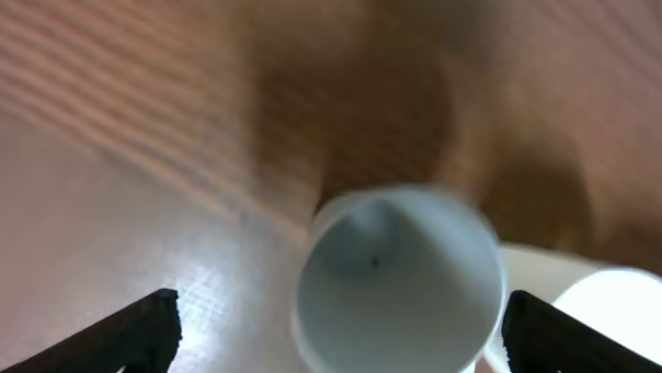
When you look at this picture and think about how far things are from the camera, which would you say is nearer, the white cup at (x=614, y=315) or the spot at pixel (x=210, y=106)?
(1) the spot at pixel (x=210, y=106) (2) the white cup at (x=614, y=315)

(2)

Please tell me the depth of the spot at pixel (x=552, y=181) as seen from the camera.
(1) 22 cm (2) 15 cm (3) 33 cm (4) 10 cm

(1)

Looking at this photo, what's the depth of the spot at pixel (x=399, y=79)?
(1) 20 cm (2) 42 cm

(1)

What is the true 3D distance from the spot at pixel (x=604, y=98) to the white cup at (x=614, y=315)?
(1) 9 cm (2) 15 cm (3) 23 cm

(2)

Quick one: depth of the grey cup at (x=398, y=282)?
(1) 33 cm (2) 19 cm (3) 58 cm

(2)

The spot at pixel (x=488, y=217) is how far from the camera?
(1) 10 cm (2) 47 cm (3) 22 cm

(3)

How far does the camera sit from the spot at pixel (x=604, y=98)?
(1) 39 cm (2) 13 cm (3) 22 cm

(3)

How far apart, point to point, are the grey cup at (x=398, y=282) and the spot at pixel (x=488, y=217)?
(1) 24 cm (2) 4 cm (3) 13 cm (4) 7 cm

(4)

